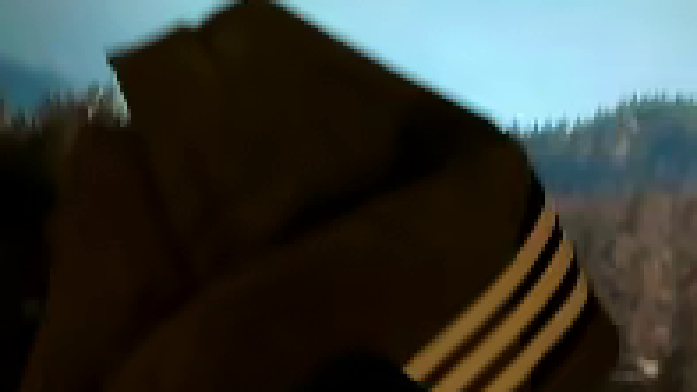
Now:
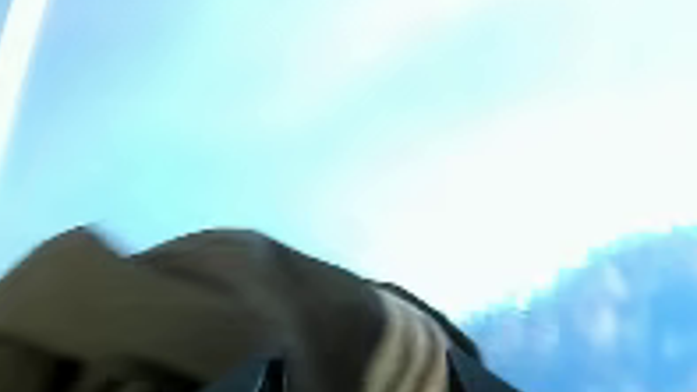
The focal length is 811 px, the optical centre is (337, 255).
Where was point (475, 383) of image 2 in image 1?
on the gripper
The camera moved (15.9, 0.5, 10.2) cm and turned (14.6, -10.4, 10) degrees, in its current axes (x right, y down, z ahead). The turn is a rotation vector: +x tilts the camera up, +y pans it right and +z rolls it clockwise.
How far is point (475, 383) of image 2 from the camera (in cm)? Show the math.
Same point in image 1: it moves with the camera, so can't triangulate
Depth ~ 17.5 cm
